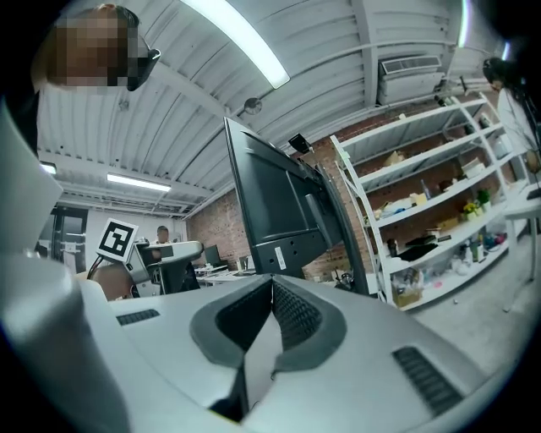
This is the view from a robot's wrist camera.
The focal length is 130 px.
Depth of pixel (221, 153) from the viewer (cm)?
Roughly 221.3cm.

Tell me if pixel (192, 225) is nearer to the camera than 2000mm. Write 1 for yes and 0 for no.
0

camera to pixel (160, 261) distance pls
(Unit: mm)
Depth: 174mm.

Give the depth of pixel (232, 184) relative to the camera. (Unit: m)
Depth: 2.691m.

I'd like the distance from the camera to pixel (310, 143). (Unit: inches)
I'd estimate 77.4in.

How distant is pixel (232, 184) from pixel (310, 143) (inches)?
About 70.3in.

